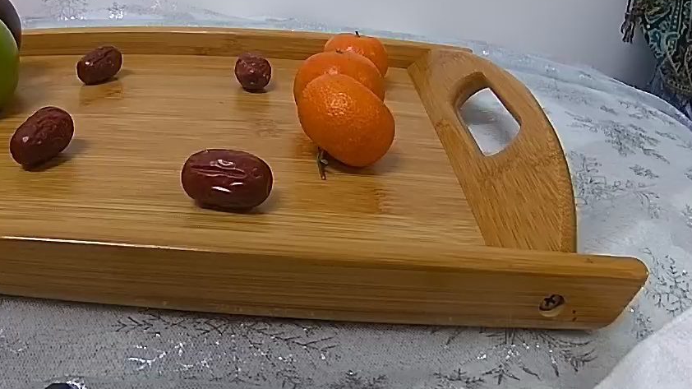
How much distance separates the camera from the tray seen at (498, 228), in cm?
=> 20.9
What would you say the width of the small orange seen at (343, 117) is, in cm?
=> 3.0
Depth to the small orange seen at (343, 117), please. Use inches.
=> 9.2
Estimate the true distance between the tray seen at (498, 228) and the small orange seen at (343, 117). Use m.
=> 0.073
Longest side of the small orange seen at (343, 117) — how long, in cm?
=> 4.2
